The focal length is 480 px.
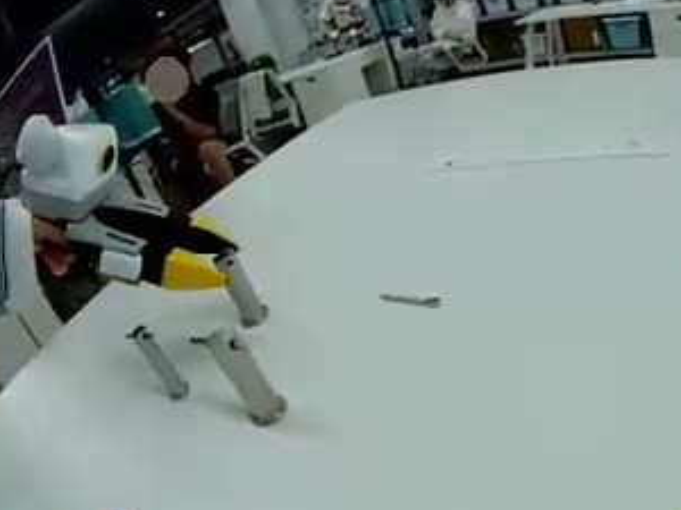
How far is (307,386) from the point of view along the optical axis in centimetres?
30.3

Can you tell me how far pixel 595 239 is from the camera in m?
0.327

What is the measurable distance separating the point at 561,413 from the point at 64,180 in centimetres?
35.6

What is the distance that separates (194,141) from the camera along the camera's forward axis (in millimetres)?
2342

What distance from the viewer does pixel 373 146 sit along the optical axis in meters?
0.768

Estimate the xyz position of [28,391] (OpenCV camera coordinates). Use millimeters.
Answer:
(-384, 150, 477)

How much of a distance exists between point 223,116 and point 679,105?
2595mm

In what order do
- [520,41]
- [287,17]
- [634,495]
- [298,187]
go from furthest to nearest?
[287,17], [520,41], [298,187], [634,495]

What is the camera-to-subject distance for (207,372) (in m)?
0.363

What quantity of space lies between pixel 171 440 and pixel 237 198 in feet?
1.760

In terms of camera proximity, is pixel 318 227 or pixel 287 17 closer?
pixel 318 227

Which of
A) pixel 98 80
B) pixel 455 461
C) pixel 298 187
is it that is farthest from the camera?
pixel 98 80

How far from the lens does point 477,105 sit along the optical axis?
792 millimetres

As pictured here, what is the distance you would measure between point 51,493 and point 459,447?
0.317 m

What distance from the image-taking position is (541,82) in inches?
32.46

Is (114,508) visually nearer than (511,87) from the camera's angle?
Yes

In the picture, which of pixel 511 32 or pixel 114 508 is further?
pixel 511 32

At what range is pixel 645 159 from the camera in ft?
1.349

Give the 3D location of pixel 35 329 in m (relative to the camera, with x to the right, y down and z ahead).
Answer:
(-1.290, 0.268, 1.709)

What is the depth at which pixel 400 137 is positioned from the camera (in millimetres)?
760

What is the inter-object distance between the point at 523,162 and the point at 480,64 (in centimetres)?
423.7

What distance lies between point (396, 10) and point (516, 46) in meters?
1.737

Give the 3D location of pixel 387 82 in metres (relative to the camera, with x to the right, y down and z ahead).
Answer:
(0.377, -1.489, 3.930)
